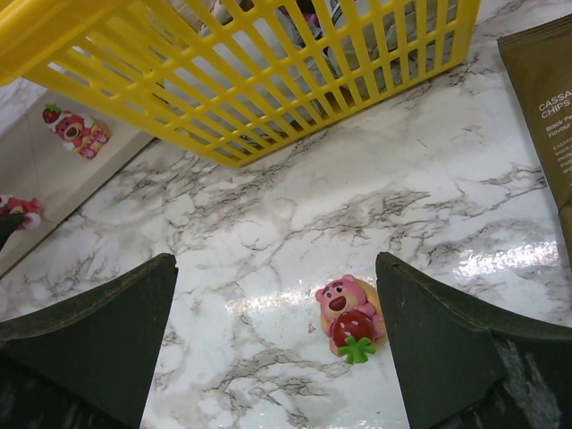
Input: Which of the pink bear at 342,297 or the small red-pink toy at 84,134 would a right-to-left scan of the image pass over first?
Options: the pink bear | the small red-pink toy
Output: the pink bear
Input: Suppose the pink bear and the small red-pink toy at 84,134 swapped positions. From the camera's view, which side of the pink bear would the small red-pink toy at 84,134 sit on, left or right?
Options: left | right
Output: right
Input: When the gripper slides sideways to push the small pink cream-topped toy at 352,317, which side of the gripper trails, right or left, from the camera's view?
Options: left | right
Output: left
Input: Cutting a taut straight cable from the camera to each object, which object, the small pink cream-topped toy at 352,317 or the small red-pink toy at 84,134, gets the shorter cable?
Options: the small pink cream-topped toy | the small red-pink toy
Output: the small pink cream-topped toy
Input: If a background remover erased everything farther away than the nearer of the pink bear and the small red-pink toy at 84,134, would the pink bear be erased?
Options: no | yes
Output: no
